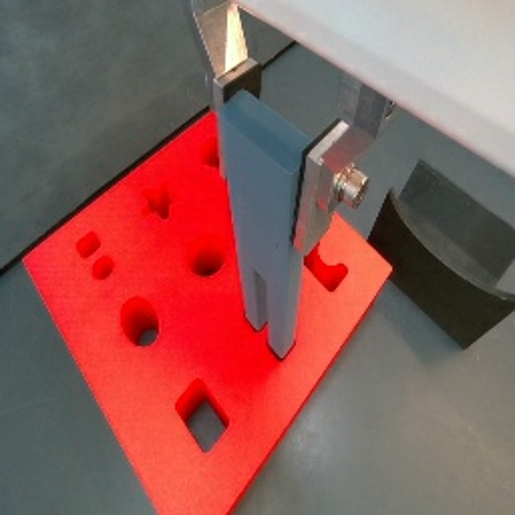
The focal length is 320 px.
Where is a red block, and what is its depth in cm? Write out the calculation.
Location: (153, 254)
Endpoints: (91, 205), (297, 412)
Size in pixels = sqrt((297 - 91)^2 + (412 - 205)^2) = 292 px
Real size ≈ 22.6 cm
Distance from the camera = focal length * real size / size in pixels = 320 * 22.6 / 292 = 24.8 cm
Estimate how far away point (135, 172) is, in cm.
31.0
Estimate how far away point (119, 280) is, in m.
0.261
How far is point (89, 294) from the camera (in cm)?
25.5
